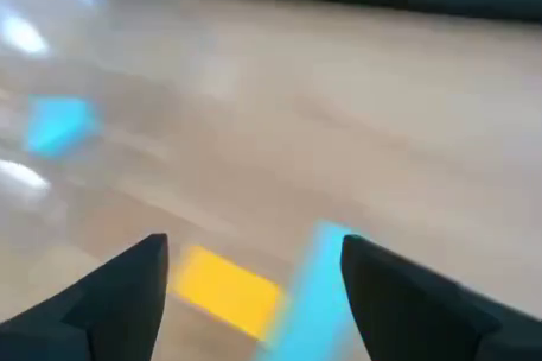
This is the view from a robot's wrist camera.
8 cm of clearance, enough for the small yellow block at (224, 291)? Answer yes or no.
yes
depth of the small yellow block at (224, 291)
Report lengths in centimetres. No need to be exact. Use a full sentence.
The range from the camera to the small yellow block at (224, 291) is 22 cm.
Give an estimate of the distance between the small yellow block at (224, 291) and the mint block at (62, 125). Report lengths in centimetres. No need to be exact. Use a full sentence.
Measured in 3D, the distance from the small yellow block at (224, 291) to the mint block at (62, 125) is 20 cm.
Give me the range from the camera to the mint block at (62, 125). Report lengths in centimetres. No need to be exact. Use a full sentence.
The mint block at (62, 125) is at a depth of 32 cm.
